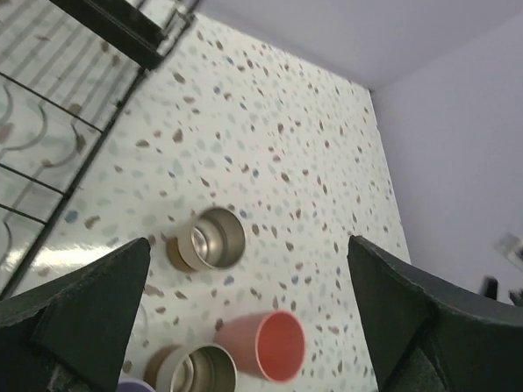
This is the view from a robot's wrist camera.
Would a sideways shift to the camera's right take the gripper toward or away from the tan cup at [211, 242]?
away from
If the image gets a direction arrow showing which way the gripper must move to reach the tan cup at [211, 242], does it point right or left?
left
